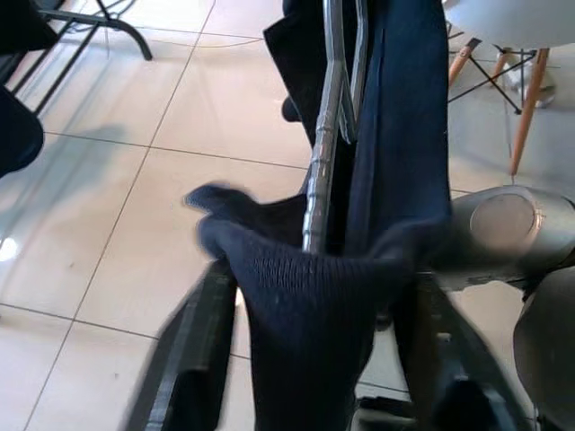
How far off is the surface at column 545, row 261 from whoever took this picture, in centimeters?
About 29.8 centimeters from the camera.
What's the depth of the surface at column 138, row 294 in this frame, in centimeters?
I'd say 95.8 centimeters.
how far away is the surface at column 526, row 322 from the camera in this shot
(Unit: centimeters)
It's 28.0 centimeters away.
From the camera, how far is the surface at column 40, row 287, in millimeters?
It's about 992 millimeters away.
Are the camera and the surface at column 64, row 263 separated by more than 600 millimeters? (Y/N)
Y.
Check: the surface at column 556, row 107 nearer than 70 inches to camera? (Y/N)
Y.
